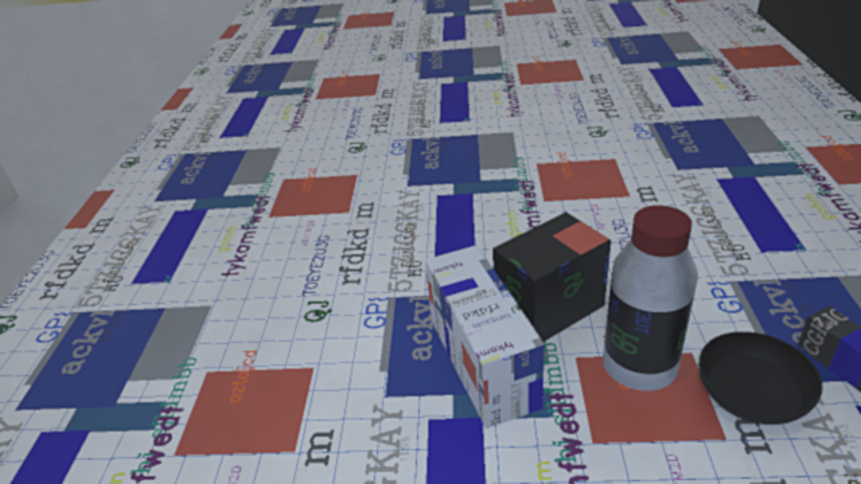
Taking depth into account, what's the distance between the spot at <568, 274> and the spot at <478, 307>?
6.8 centimeters
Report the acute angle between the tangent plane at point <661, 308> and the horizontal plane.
90 degrees
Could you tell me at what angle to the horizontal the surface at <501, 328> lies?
0 degrees
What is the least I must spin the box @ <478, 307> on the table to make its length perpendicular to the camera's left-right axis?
15 degrees
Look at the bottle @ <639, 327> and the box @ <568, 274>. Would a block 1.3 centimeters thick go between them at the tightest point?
yes
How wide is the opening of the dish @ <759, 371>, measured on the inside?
6.3 centimeters
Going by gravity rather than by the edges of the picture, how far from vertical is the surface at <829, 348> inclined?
0 degrees
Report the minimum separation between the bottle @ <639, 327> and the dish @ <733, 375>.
1.0 centimeters
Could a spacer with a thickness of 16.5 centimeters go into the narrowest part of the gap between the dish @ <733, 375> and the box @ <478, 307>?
no
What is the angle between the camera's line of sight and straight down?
53 degrees
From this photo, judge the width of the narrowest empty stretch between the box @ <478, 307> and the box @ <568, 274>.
0.7 centimeters
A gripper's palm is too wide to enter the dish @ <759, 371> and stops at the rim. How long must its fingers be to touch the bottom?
1.4 centimeters
